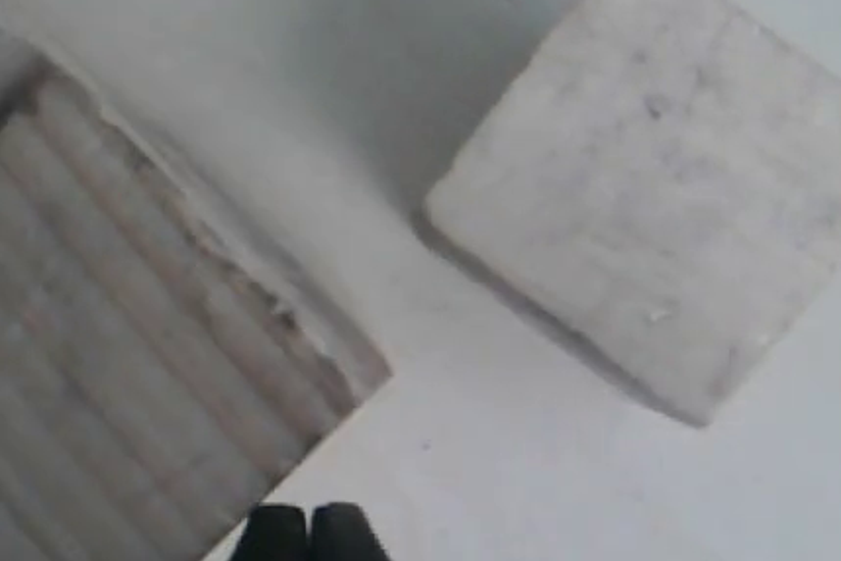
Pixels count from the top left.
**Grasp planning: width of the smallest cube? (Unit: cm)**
4.0 centimeters

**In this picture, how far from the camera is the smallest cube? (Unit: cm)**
10.7 centimeters

